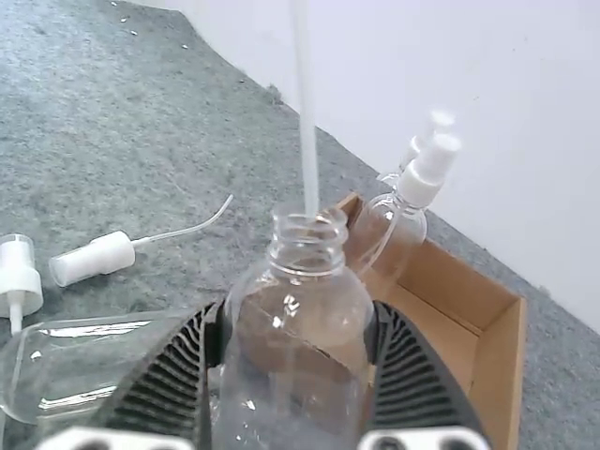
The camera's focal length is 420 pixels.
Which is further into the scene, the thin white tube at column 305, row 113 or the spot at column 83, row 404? the thin white tube at column 305, row 113
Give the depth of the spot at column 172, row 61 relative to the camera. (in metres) 0.53 m
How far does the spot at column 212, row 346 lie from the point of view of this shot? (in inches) 4 in
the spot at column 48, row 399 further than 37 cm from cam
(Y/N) N
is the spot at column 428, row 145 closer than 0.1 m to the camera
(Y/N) N
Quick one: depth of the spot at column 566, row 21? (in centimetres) 36 cm
